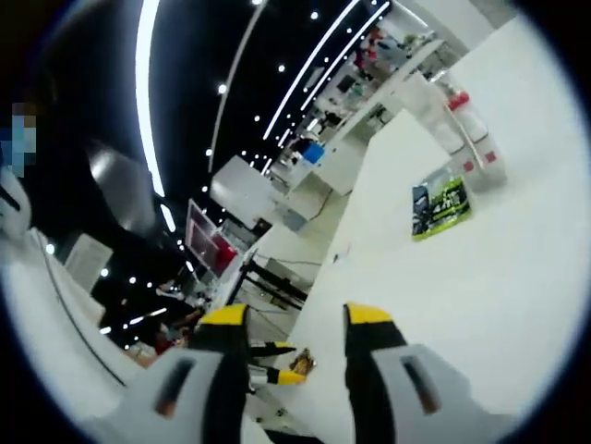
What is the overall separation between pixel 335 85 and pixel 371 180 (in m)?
5.623

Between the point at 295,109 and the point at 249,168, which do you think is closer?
the point at 249,168

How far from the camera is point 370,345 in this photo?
0.215 ft

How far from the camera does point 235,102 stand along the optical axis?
322.0 cm

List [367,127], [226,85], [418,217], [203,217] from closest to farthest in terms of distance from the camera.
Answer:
[418,217] → [203,217] → [226,85] → [367,127]

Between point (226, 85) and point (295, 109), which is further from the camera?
point (295, 109)

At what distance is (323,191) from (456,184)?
3.778 m

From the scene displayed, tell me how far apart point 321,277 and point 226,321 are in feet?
1.394

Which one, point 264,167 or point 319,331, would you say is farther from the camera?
point 264,167

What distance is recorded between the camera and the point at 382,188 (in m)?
0.501

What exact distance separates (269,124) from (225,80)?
2.673 meters

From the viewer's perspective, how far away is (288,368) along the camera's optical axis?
1.032ft

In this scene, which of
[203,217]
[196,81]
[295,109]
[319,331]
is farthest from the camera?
[295,109]

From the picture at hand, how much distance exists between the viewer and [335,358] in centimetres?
24.8

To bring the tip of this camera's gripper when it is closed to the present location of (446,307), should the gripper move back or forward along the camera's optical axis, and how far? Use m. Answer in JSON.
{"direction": "forward", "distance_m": 0.028}

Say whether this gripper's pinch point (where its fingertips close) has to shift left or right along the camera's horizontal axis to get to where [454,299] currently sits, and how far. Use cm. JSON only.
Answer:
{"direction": "right", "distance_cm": 16.9}

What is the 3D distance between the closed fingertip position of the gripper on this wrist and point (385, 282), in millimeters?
209

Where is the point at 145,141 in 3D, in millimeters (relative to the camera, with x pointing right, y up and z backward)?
(-1696, 874, -1537)

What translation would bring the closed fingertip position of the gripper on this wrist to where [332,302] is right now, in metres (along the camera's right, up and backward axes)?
(0.063, -0.115, -0.241)

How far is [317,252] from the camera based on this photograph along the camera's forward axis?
2158 mm

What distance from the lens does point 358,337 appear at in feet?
0.240

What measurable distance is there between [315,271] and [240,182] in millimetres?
3358

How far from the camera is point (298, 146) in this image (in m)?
4.742

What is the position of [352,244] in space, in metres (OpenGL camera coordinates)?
(0.137, -0.061, -0.463)

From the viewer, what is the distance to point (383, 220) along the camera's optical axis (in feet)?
1.319

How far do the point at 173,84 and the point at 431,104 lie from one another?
2.801 metres

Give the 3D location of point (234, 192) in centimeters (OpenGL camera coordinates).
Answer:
(-150.9, 65.5, -445.7)
